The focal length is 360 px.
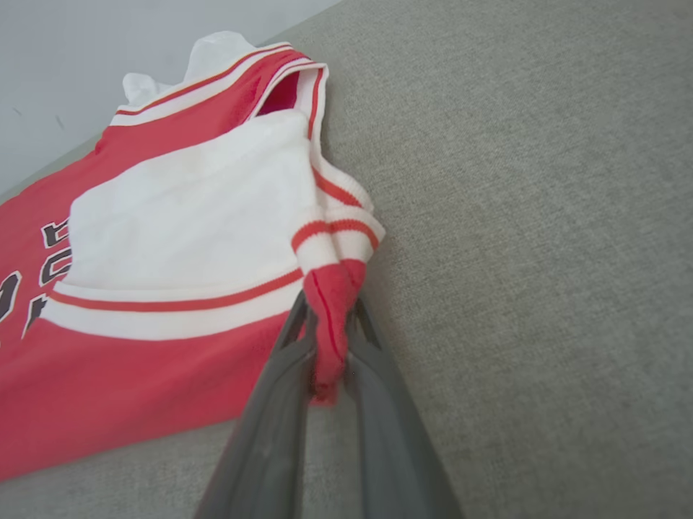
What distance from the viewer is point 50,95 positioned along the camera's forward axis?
1.438ft

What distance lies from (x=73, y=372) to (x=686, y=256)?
209 mm

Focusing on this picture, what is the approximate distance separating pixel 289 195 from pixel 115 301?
0.09 metres

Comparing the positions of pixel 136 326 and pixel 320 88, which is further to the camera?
pixel 320 88

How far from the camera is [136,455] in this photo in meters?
0.11

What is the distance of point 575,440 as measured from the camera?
7.6 cm

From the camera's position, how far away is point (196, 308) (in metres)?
0.13

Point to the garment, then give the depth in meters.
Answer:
[171,230], 0.160 meters

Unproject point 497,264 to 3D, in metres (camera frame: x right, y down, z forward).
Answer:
(0.044, 0.002, 0.104)

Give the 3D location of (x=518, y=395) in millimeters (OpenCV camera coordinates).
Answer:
(42, 33, 84)

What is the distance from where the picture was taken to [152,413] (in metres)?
0.12

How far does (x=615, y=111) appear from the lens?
0.12m

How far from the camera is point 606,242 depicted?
0.10m

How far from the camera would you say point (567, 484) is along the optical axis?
2.85 inches

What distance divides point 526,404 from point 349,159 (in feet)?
0.37

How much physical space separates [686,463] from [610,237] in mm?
57

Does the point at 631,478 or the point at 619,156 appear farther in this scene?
the point at 619,156

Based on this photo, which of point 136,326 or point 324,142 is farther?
point 324,142
